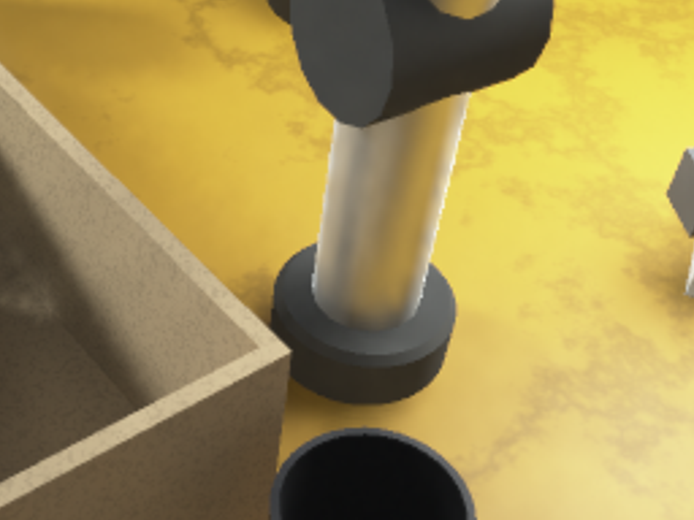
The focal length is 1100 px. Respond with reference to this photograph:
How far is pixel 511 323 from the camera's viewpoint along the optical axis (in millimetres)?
569

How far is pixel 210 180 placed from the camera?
2.051 ft

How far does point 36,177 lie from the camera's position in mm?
476

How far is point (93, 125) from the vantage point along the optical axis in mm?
649

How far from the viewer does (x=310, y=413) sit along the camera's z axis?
1.672 feet
